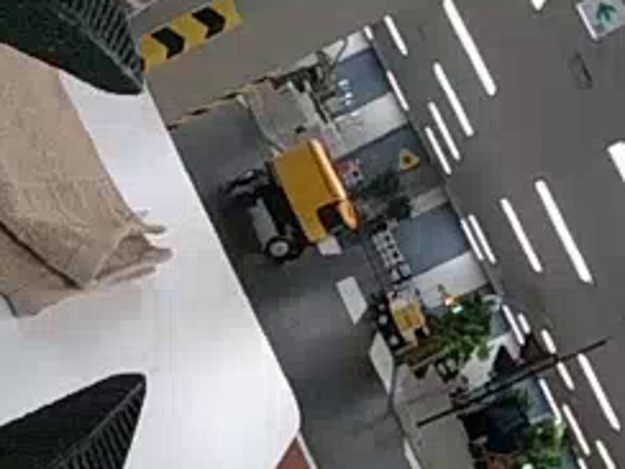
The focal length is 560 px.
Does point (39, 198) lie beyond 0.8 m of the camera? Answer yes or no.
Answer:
no
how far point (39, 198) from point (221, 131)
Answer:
4.83 m
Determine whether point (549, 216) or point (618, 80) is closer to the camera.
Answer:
point (618, 80)
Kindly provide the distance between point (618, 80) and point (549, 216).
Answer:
3.40 m
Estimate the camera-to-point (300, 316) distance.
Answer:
4.61 m
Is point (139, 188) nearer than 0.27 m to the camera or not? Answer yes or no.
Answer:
no
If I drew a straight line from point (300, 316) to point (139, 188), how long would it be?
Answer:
4.11 m
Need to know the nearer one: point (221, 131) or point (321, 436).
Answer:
point (321, 436)
